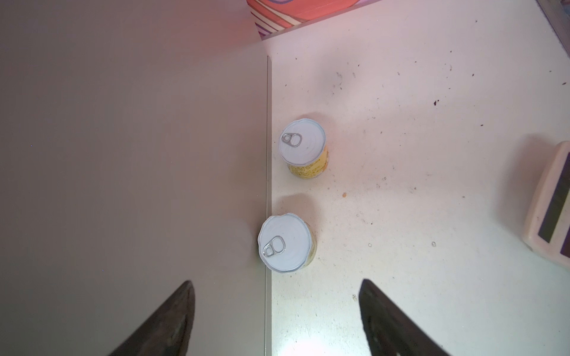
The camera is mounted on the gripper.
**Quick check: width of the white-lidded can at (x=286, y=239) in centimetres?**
Something like 7.8 centimeters.

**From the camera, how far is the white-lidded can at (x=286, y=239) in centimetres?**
27.0 centimeters, roughly.

